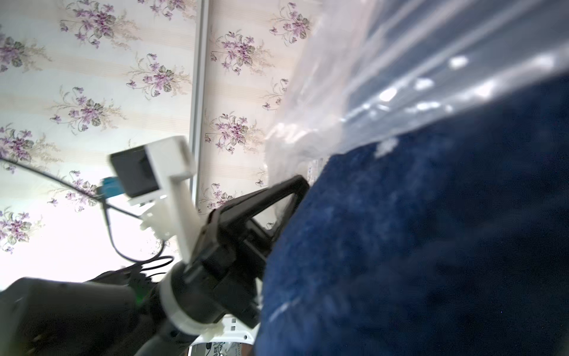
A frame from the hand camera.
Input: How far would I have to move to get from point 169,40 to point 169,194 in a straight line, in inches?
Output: My estimate is 24.8 inches.
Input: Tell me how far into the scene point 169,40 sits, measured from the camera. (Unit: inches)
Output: Approximately 22.7 inches.
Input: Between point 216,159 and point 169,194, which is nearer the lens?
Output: The closer one is point 169,194.
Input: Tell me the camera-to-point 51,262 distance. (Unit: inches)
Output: The depth is 22.5 inches.
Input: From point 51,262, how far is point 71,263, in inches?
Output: I get 1.9 inches.
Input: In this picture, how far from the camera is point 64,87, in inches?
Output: Its depth is about 21.4 inches.
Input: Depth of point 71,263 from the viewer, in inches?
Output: Its depth is about 22.8 inches.
